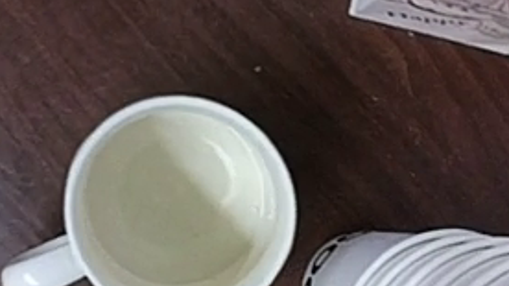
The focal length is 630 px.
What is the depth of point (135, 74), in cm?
31.4
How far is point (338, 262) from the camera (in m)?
0.28
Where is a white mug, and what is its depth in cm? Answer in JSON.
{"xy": [179, 207], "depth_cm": 31.0}
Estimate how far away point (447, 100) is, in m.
0.36
